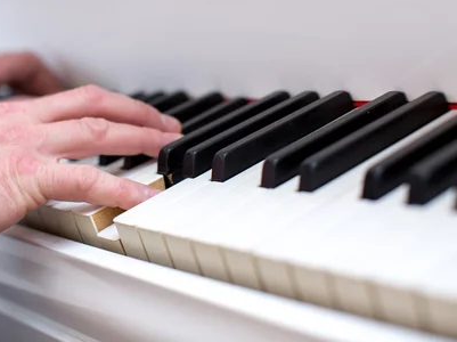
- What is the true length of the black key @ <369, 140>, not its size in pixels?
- 8.4 centimetres
